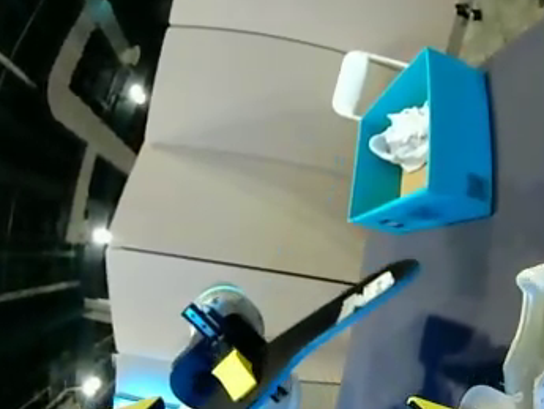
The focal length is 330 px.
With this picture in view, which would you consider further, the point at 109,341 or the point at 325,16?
the point at 109,341

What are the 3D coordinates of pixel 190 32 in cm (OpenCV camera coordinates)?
(-52.4, -114.5, 191.6)

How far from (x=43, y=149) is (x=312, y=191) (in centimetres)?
418.1

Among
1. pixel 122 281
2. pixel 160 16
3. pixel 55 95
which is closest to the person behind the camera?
pixel 122 281

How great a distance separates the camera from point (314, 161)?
2.125 metres

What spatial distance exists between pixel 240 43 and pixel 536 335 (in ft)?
6.941

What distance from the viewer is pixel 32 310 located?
4181 mm

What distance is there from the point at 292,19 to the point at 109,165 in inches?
181.69

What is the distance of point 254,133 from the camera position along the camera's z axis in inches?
81.62

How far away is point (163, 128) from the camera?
2035mm

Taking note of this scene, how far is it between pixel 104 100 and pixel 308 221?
4.759 m

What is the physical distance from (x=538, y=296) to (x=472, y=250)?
247 mm

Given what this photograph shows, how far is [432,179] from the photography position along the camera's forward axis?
18.47 inches

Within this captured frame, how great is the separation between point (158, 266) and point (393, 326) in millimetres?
1343

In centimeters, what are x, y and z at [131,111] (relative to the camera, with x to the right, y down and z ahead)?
(-239.5, -171.8, 528.4)

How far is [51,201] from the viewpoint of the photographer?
4.439 meters

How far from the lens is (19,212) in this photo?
3813 millimetres

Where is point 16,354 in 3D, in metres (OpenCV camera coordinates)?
(-4.181, 2.064, 3.761)

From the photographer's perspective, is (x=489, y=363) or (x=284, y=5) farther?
(x=284, y=5)

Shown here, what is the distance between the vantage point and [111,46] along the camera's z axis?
4678 millimetres

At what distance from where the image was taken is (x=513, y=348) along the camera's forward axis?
0.863 ft

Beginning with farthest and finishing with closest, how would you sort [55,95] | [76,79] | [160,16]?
[160,16] → [76,79] → [55,95]

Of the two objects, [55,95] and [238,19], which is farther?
[55,95]
